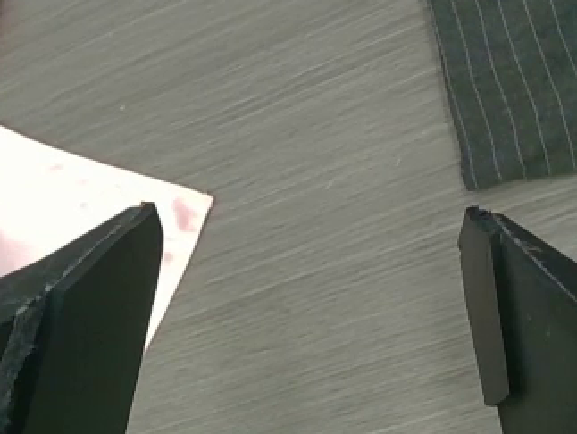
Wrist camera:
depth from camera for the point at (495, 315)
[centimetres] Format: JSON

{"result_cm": 13.5}

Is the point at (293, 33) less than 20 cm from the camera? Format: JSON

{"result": false}

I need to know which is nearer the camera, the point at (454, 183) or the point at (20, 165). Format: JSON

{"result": "point at (454, 183)"}

